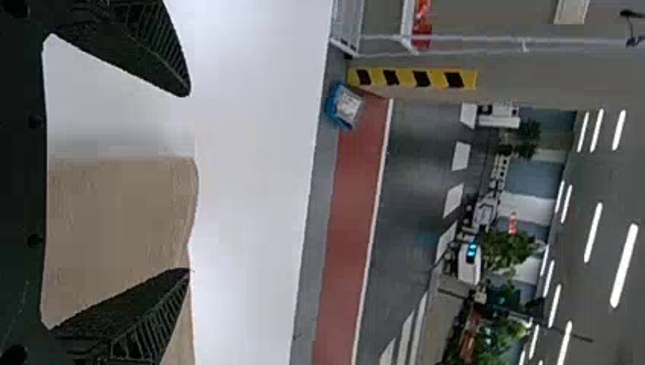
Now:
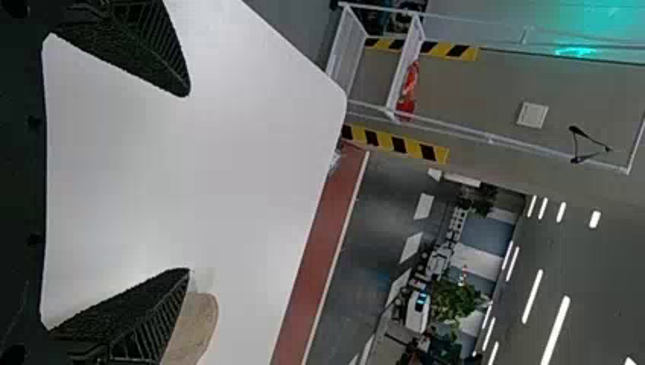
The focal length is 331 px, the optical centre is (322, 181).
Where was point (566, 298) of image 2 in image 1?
[634, 227]
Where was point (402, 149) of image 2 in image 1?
[426, 83]
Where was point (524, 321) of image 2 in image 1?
[586, 259]
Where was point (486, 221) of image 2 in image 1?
[531, 165]
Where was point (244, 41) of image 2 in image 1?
out of view
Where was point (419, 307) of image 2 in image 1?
[470, 259]
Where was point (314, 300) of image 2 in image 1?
[359, 259]
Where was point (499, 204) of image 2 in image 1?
[544, 144]
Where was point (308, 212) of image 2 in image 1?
[310, 95]
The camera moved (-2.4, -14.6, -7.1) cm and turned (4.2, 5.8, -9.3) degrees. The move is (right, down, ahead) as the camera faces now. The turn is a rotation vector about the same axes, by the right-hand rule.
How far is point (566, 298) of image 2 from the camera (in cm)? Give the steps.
In image 1: (634, 227)
Lens distortion: small
Without the rotation = (634, 227) rotated by (-4.2, -5.8, 9.3) degrees = (569, 291)
Shift in y = 291 - 298 = -7 px, too small to triangulate
Estimated depth ≈ 519.4 cm
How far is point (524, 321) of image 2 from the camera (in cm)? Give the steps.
In image 1: (586, 259)
Lens distortion: small
Without the rotation = (586, 259) rotated by (-4.2, -5.8, 9.3) degrees = (524, 316)
Shift in y = 316 - 321 = -5 px, too small to triangulate
Estimated depth ≈ 715.8 cm
